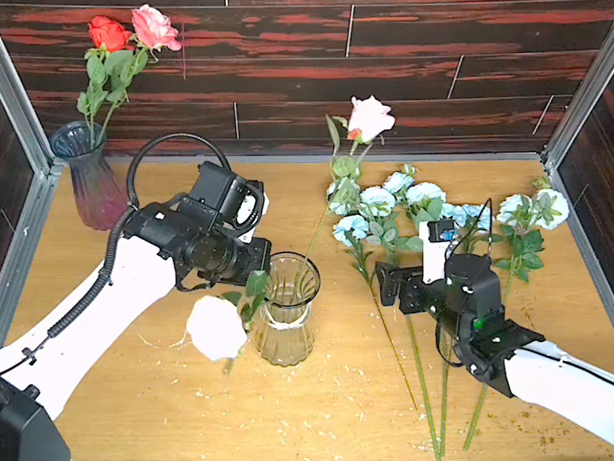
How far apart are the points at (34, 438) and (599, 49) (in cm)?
114.1
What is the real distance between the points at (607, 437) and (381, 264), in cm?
38.8
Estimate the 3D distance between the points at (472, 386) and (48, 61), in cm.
99.6
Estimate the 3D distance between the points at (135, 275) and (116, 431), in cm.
45.0
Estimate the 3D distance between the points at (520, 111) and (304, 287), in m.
0.697
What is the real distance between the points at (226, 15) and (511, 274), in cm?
71.2
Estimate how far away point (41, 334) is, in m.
0.465
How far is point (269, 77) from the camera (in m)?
1.064
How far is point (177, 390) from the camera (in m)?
0.896
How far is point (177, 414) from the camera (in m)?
0.870
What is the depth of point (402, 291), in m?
0.791
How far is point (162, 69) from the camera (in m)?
1.059
